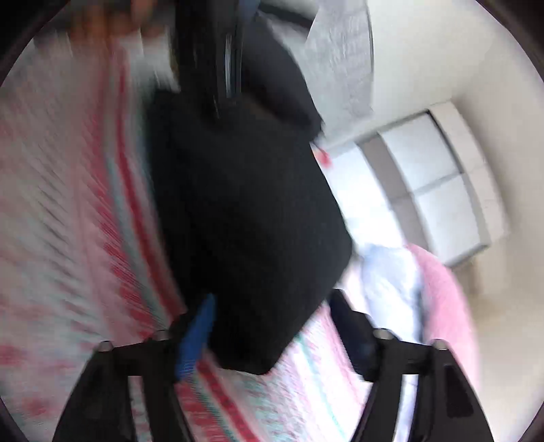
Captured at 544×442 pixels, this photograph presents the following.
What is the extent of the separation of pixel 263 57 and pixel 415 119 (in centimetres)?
246.8

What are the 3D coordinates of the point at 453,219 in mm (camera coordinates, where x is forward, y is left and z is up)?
(1670, -1974, 206)

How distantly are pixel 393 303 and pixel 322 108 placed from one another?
1089mm

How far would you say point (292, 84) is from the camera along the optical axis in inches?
12.34

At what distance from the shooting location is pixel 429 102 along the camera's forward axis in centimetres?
147.6

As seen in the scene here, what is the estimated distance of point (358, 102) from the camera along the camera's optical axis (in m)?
1.152

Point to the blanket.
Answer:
(78,238)

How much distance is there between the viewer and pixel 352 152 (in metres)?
2.070

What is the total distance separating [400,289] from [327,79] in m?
0.986

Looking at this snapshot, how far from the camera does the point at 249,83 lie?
0.977 ft

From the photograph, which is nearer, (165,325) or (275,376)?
(165,325)

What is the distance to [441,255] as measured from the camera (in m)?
1.754

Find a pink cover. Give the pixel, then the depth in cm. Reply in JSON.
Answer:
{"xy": [445, 306], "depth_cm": 44.8}

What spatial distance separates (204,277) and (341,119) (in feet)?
4.993

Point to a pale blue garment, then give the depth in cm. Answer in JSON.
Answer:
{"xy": [387, 278], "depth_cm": 52.2}

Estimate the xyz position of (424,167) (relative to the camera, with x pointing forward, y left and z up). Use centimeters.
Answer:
(176.7, -165.1, 76.7)

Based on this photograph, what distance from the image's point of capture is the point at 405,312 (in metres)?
0.504

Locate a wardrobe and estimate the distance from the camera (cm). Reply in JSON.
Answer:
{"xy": [442, 183], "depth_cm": 169.2}

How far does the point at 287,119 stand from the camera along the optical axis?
412 millimetres

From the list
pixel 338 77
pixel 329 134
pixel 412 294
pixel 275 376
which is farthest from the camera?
pixel 329 134

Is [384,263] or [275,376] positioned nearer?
[275,376]
